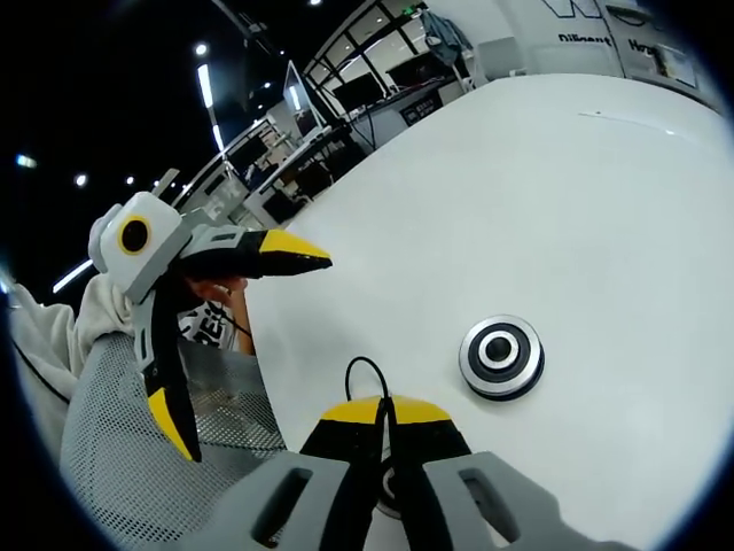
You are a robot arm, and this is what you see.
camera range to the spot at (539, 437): 0.08 m
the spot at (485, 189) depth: 0.22 m
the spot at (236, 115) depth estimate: 3.00 m
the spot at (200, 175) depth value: 3.61 m
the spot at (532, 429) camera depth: 0.08 m
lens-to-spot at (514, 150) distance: 0.24 m
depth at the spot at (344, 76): 3.07 m
